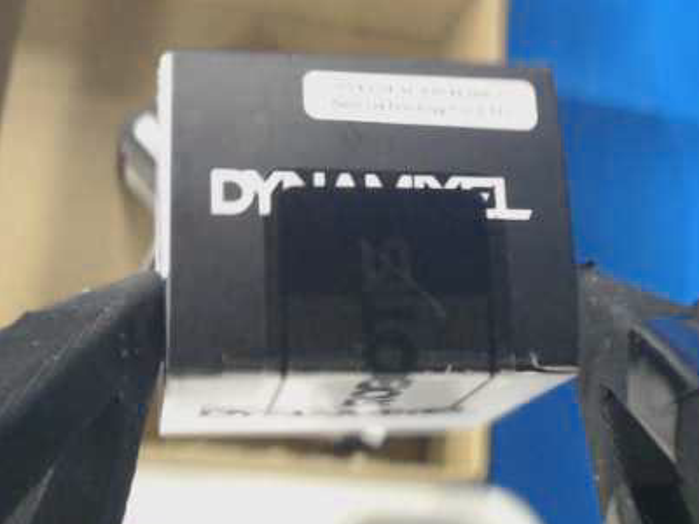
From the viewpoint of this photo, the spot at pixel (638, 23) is 53cm away.
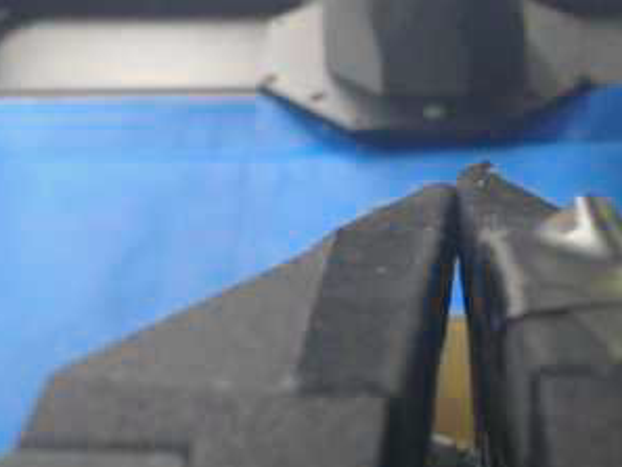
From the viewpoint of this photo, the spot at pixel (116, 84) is 87cm away.
